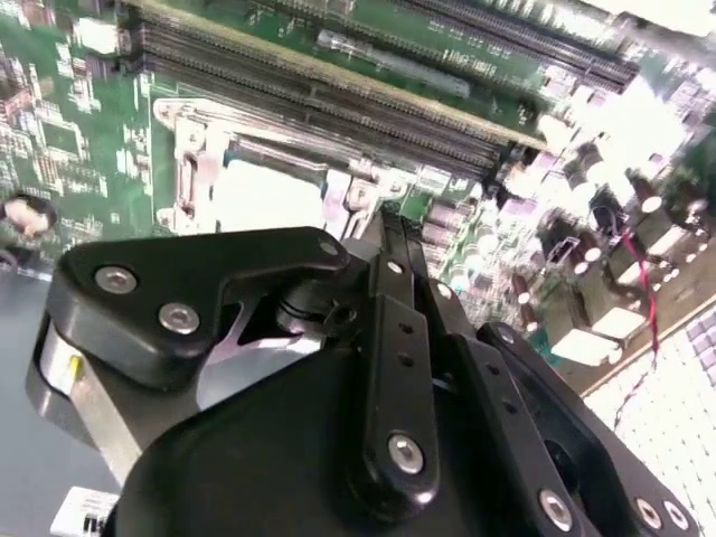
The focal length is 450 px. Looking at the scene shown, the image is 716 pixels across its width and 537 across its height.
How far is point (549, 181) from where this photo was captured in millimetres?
172

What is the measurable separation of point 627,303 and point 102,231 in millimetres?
243

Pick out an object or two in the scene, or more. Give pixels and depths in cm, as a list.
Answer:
- bolted linkage bars (394, 370): 7.7 cm

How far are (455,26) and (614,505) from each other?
126mm

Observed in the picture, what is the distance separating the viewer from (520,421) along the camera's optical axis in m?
0.080

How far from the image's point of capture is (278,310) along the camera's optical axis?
0.108 m

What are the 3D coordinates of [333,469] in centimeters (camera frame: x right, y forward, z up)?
(-0.3, 6.4, -2.9)

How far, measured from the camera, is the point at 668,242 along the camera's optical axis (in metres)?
0.166

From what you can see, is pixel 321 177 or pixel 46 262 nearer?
pixel 321 177

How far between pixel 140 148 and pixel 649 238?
208 mm

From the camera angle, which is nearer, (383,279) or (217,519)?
(217,519)

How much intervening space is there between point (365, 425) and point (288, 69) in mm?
128

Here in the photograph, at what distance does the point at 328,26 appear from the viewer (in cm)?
14.1

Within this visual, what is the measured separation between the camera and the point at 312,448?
2.58 inches

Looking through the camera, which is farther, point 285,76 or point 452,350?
point 285,76

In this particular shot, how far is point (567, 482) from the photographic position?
0.293 ft

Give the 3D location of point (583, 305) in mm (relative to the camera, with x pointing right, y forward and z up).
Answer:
(100, 195, -18)

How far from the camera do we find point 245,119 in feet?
0.545
